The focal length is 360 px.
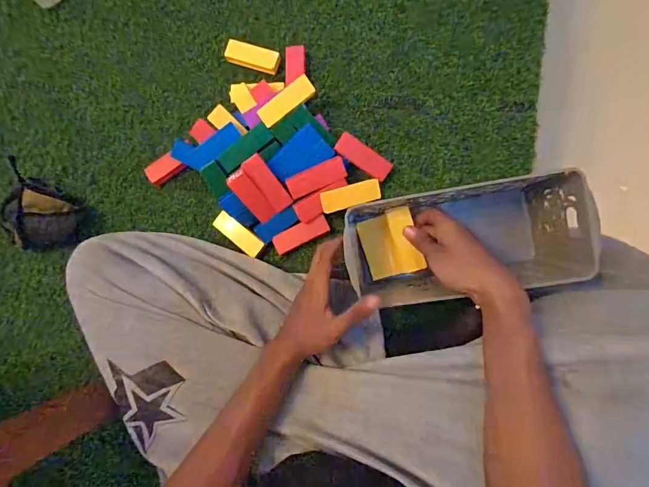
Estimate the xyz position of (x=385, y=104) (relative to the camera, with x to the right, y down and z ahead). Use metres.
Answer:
(0.093, -0.214, 0.568)

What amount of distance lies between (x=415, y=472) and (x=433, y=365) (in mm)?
113

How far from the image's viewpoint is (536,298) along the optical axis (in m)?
0.484

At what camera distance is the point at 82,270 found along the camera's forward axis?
44.5cm

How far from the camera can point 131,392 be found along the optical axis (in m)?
0.421

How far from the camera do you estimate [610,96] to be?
3.075ft

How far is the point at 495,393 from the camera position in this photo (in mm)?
370

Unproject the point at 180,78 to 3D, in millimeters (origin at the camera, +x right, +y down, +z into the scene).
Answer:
(-245, -279, 602)

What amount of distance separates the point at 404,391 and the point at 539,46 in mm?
514

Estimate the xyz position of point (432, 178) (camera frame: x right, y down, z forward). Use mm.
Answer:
(159, -96, 554)

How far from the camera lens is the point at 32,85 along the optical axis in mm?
611

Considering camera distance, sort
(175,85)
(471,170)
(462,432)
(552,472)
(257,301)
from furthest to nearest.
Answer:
(175,85) → (471,170) → (257,301) → (462,432) → (552,472)

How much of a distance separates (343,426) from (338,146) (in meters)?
0.369

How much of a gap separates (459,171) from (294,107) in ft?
0.843

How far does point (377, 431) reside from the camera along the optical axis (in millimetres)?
419

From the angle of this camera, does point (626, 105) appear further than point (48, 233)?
Yes

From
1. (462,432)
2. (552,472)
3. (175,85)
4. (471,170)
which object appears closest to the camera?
(552,472)

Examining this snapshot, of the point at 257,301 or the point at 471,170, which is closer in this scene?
the point at 257,301

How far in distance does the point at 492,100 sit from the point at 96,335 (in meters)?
0.627

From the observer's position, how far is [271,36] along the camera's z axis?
1.956ft

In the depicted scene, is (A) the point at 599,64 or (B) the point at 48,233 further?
(A) the point at 599,64

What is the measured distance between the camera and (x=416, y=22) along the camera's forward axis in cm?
56.5

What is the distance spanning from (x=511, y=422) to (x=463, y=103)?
0.427 metres
